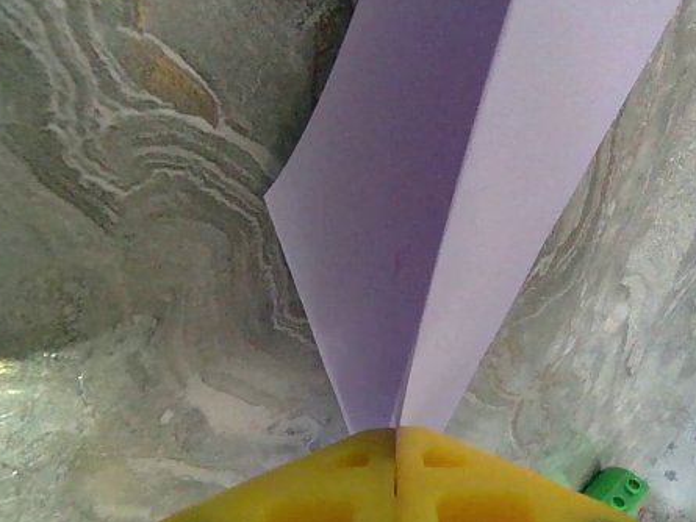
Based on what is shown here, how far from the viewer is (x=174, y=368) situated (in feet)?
0.327

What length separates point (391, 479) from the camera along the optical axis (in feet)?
0.241

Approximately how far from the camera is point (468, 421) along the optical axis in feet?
0.652

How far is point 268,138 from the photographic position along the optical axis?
0.087m

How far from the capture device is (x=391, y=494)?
0.070 metres

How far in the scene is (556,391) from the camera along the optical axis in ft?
0.813

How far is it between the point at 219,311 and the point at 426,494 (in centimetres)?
4.5

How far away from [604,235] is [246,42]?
5.93 inches

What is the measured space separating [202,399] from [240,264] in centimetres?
2.7

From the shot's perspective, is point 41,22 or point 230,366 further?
point 230,366

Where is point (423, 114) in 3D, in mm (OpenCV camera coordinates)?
(9, -18, 75)

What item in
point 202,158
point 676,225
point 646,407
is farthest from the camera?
point 646,407

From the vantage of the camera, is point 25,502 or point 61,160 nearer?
point 61,160

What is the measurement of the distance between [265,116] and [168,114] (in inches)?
0.56

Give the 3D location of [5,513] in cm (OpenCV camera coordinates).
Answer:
(-5.0, 3.7, 9.3)

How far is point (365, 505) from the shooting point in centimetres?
6.8

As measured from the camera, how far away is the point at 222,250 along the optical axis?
0.306 ft

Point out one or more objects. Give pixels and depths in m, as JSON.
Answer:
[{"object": "small green block", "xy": [613, 488], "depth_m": 0.398}]
